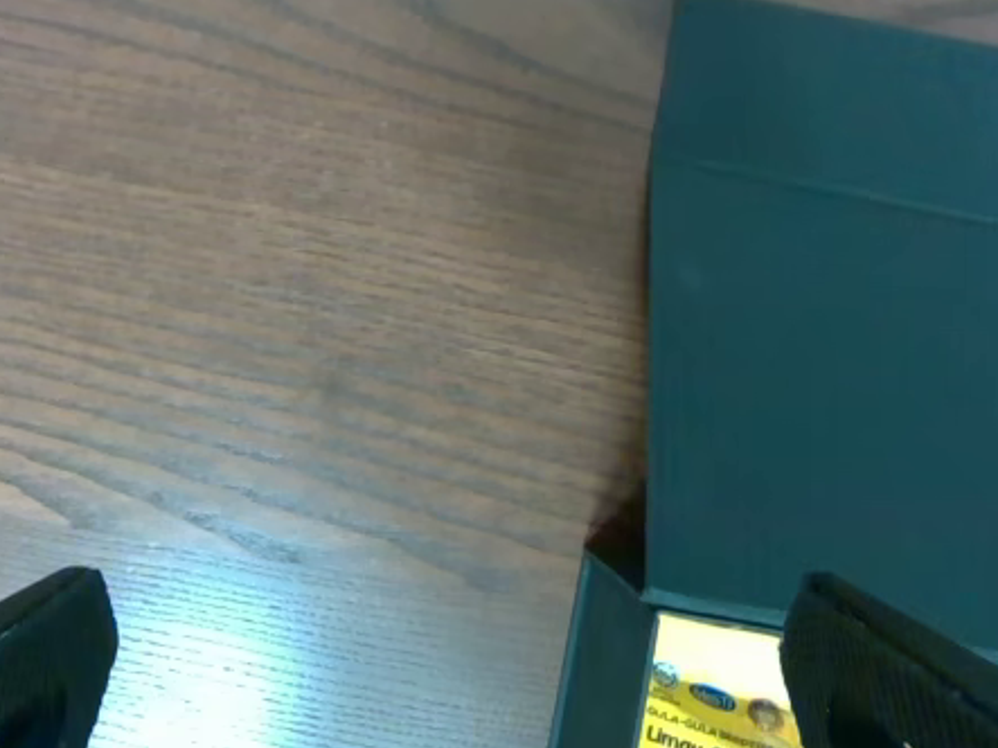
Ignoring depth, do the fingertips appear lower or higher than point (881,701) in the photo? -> higher
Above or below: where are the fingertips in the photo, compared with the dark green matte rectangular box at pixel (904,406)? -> below
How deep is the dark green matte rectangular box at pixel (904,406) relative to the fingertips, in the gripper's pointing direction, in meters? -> approx. 0.154 m
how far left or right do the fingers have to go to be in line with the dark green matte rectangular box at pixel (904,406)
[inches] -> right 6.5 in
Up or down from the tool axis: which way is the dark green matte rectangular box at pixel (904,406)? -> down
